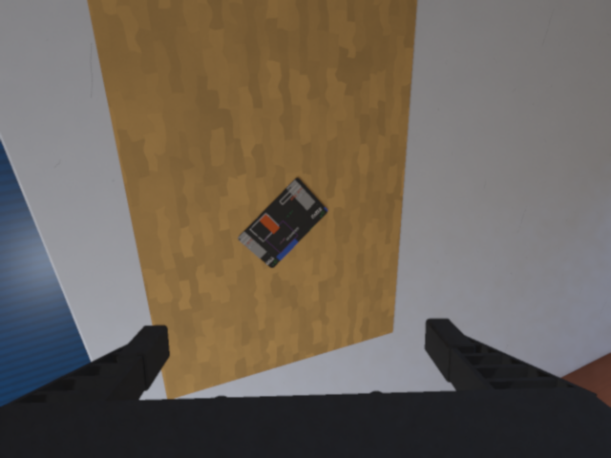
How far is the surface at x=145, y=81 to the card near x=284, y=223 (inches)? Roughly 6.9 inches.
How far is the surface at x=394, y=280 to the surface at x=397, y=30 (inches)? Roughly 11.0 inches.
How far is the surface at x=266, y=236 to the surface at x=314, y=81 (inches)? Roughly 6.1 inches.
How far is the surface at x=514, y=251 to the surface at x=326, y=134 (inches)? Roughly 13.8 inches.
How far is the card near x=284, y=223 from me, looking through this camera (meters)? 0.394 meters or so.
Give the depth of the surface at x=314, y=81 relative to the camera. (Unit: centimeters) It's 35.8 centimeters away.
